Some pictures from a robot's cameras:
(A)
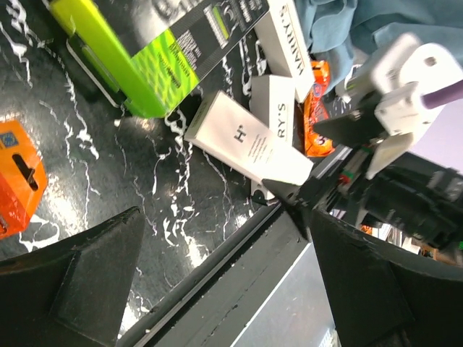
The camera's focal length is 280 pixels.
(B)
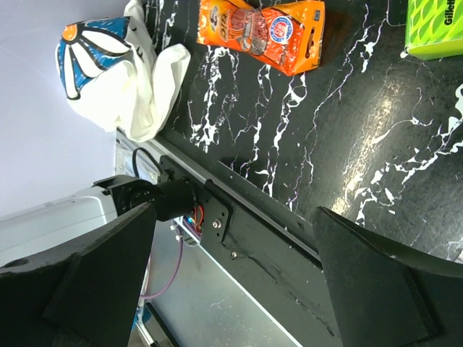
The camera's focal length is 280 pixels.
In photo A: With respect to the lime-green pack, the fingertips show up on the right side of the frame.
